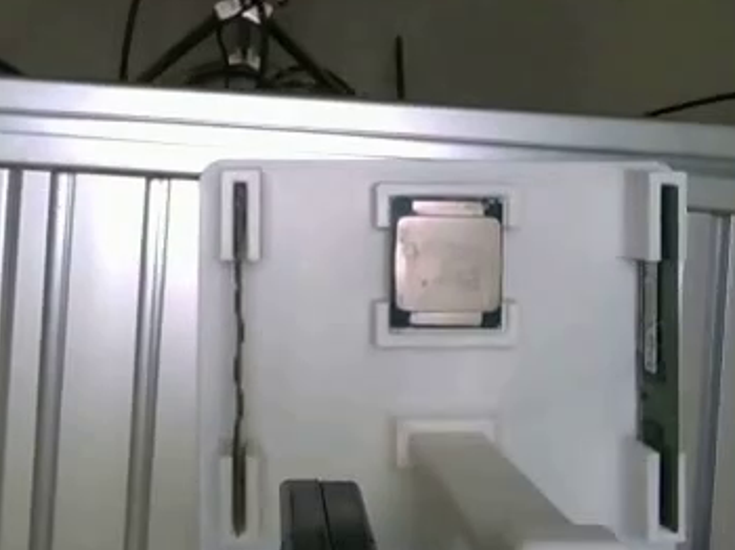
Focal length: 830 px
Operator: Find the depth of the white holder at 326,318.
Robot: 34.2 centimeters
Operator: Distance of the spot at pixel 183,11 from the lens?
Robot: 115.6 centimeters
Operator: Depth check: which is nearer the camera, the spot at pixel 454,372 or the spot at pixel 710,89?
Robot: The spot at pixel 454,372
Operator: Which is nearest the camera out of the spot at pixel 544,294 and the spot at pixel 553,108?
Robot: The spot at pixel 544,294
